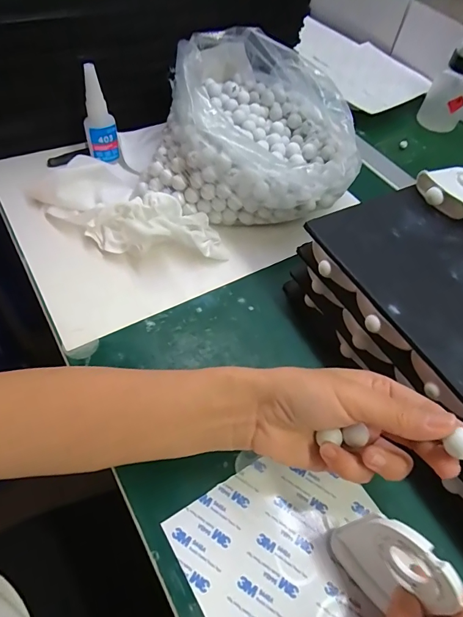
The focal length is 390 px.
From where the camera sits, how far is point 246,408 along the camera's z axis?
0.806 ft

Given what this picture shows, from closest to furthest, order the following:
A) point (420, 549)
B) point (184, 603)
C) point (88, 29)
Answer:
point (420, 549) < point (184, 603) < point (88, 29)

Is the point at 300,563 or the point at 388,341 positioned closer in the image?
the point at 300,563

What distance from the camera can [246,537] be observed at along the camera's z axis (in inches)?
10.40

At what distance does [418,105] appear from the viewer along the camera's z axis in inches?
25.11

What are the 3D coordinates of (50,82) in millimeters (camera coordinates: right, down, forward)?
(-205, -255, 442)

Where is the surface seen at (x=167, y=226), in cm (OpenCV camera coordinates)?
(-6.4, -8.1, 38.9)

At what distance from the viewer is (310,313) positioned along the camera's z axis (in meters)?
0.384

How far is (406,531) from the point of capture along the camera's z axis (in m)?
0.204

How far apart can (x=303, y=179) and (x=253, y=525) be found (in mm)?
298

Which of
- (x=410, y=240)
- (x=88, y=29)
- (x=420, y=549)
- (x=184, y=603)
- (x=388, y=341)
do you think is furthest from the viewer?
(x=88, y=29)

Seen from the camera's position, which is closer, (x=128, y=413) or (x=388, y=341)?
(x=128, y=413)

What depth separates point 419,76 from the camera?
2.378 feet

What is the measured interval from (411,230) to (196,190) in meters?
0.215

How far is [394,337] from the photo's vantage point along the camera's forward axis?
296mm

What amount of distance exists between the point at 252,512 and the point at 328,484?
6.1 cm

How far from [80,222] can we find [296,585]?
14.31 inches

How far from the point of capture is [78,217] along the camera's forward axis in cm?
40.2

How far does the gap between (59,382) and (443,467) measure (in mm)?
246

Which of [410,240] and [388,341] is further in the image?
[410,240]

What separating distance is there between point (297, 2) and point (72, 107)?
1.097ft

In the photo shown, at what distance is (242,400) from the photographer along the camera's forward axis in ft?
0.810

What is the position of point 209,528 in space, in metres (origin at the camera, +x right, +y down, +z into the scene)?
(-0.015, 0.150, 0.265)
